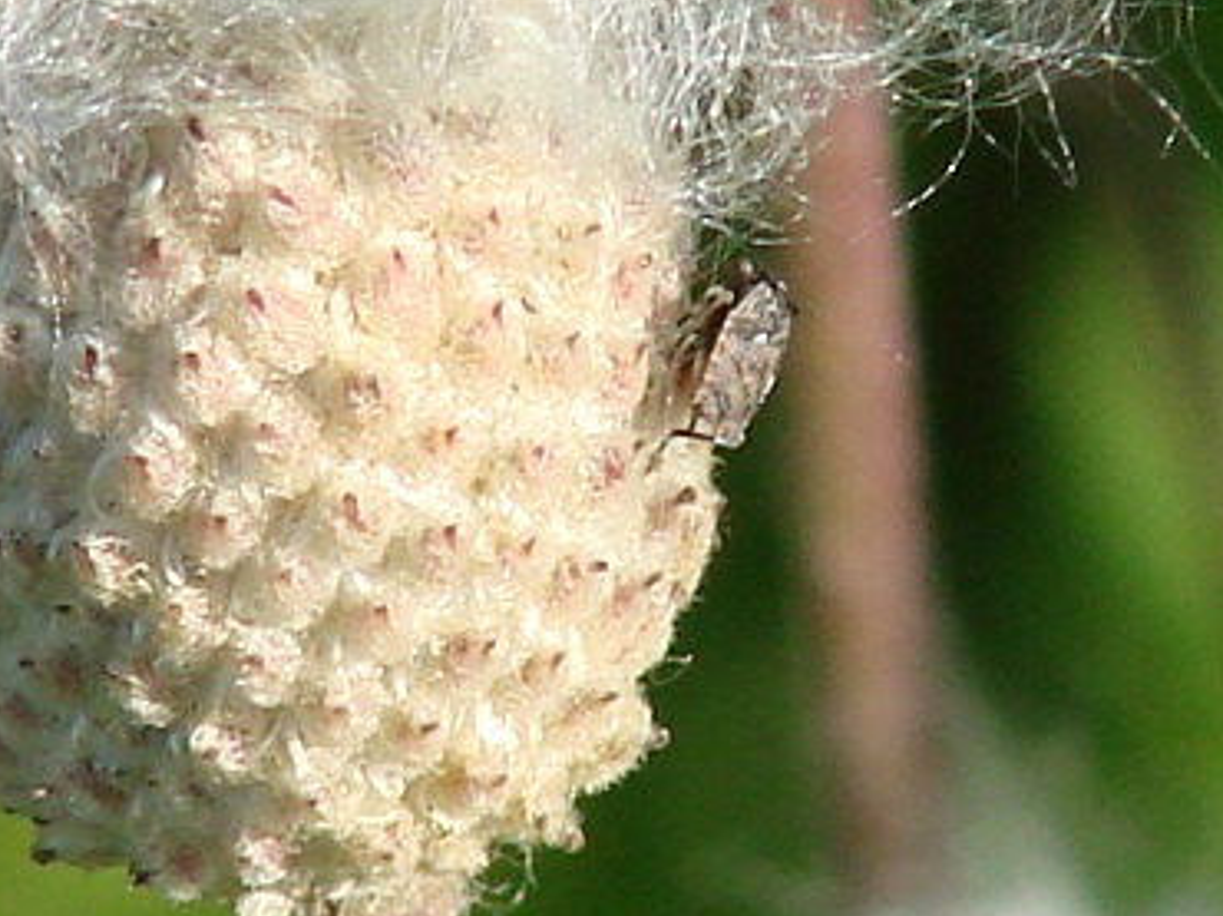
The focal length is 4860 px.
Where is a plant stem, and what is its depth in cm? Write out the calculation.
Pixel: (864, 514)
Edge pixels: (844, 97), (890, 897)
Apparent size = sqrt((890 - 844)^2 + (897 - 97)^2) = 801 px
True size ≈ 1.2 cm
Depth = focal length * true size / apparent size = 4860 * 1.2 / 801 = 7.3 cm
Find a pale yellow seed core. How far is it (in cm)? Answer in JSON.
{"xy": [252, 477], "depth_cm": 5.8}
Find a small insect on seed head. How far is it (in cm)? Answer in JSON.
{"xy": [728, 355], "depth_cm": 6.0}
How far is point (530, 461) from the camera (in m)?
0.058
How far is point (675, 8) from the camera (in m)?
0.060
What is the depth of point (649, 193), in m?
0.060
